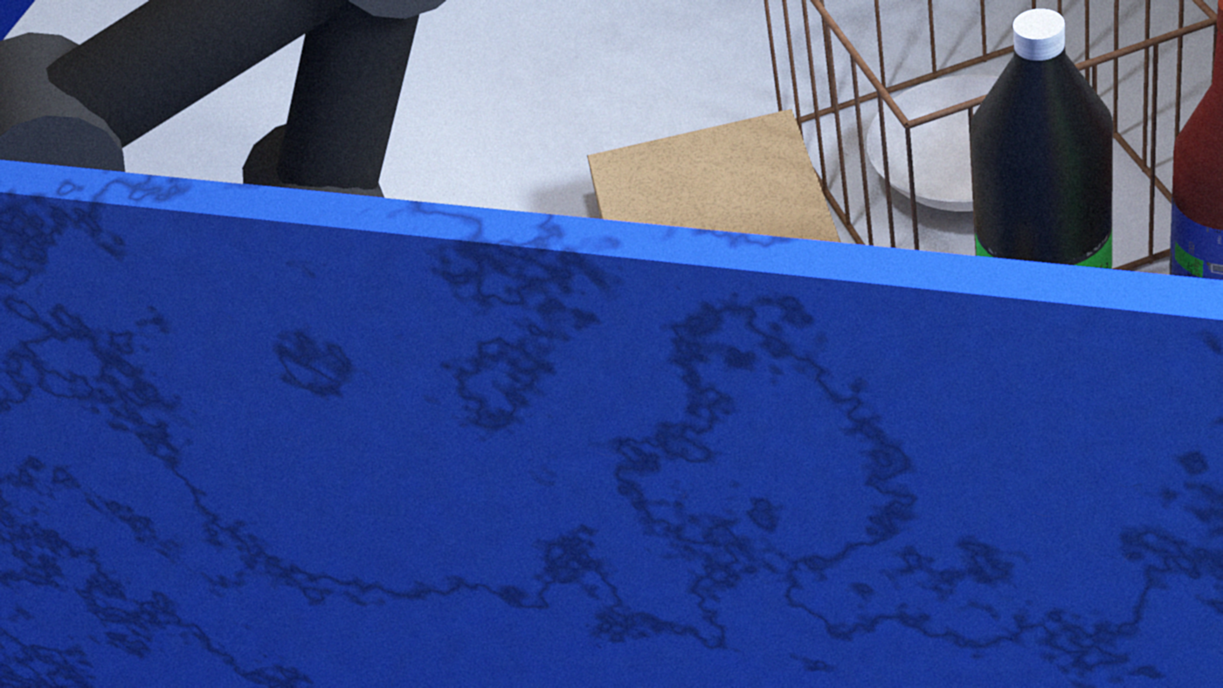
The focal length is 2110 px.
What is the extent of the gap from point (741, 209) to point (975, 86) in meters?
0.237

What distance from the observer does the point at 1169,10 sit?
176.0 centimetres

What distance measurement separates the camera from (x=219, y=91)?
1.895 metres

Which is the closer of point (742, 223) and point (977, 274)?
point (977, 274)

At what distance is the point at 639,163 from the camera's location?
164.1 centimetres

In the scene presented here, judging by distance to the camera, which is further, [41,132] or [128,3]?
[128,3]

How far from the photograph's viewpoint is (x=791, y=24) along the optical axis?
1.830 meters

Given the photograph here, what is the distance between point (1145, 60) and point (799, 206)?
274mm

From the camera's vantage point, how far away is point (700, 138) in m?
1.652

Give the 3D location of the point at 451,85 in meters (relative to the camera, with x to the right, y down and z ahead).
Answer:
(-0.140, -0.227, 1.846)

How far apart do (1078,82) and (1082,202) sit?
0.252 feet

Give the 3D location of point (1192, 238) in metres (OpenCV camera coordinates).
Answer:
(0.377, -0.068, 1.369)

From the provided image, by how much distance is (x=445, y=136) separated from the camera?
1795 mm

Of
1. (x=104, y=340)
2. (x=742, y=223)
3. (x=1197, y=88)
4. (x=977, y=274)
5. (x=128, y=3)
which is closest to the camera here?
(x=977, y=274)

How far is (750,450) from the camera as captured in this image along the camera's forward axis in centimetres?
87.0

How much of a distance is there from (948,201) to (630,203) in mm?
239

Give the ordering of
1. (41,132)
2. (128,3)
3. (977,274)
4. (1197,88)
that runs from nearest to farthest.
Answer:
(977,274), (41,132), (1197,88), (128,3)

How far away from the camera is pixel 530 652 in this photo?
1.031m

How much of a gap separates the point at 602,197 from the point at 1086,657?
31.14 inches

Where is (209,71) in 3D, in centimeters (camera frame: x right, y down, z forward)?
(-26.7, -18.1, 140.3)

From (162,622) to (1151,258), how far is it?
79.2cm

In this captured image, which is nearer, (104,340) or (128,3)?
(104,340)

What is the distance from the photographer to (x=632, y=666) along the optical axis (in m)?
1.012
